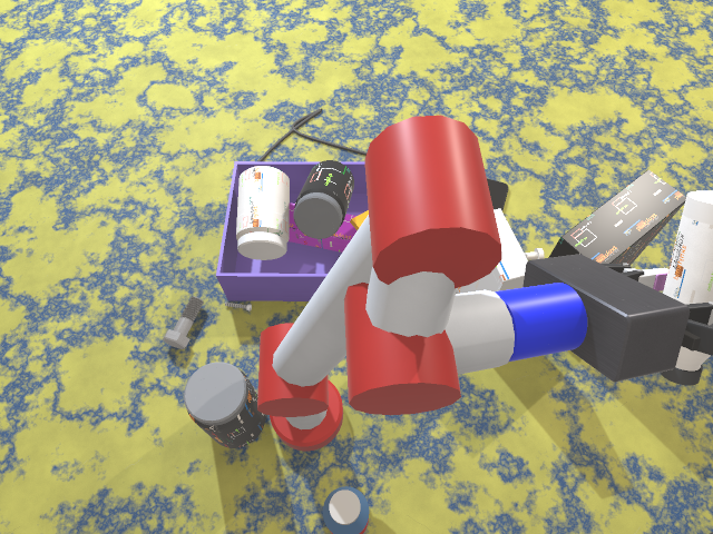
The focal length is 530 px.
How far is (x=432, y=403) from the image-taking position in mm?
341

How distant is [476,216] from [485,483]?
1.605 ft

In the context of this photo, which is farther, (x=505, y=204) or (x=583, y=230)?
(x=505, y=204)

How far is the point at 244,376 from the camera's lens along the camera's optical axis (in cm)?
61.0

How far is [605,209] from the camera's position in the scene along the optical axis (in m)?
0.630

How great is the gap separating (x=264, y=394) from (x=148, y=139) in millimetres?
620

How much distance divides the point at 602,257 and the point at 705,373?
0.904 ft

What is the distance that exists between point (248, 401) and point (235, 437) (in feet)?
0.207

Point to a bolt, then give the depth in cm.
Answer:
(184, 325), 73.3 cm

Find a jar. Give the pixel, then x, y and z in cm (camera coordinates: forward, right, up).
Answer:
(263, 213), at (72.0, -12.6, 7.3)

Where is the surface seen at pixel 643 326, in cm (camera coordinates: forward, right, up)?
(34.0, 18.3, -3.8)

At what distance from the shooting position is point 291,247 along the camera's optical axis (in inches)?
32.26

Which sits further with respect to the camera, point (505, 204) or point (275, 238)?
point (505, 204)

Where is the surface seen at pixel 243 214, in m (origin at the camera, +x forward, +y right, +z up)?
(0.727, -0.154, 0.072)

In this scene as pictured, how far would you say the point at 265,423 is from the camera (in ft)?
2.261

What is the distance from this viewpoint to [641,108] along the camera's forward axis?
3.165 feet

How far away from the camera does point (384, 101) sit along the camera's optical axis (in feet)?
3.212

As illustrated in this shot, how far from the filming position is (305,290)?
0.748 m

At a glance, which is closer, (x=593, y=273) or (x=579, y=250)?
(x=593, y=273)
